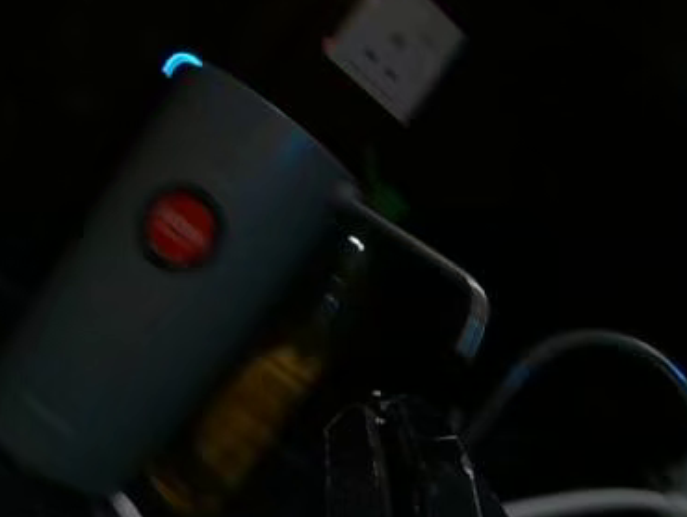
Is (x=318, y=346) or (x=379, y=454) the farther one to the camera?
(x=318, y=346)

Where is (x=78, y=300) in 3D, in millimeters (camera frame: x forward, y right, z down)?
(452, -162, 26)

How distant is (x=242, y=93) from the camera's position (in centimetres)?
46.1

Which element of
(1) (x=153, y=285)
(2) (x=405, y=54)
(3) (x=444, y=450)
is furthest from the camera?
(2) (x=405, y=54)

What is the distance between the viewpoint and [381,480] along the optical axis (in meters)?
0.082

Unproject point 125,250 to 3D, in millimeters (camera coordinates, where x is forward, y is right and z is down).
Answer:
(452, -132, -5)

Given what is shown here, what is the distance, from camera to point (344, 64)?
61.0 cm

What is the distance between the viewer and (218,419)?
1.769ft

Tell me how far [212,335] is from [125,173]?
0.115 m

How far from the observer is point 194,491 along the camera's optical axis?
538mm

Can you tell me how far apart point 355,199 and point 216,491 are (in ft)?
0.784

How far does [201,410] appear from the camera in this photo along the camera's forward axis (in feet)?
1.771

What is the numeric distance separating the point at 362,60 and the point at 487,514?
1.864 ft

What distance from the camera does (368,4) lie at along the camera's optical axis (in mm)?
604

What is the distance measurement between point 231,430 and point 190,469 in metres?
0.042

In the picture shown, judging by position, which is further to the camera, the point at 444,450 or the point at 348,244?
the point at 348,244

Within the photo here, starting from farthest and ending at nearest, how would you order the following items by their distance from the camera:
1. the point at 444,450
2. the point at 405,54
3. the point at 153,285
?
the point at 405,54, the point at 153,285, the point at 444,450

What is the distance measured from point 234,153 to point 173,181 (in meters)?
0.041

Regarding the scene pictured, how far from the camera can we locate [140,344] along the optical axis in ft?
1.465

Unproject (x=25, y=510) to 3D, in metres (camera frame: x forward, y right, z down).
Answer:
(0.403, -0.179, 0.140)

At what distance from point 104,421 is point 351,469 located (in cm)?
39.9

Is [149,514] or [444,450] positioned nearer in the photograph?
[444,450]

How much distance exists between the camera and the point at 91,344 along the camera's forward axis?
444mm
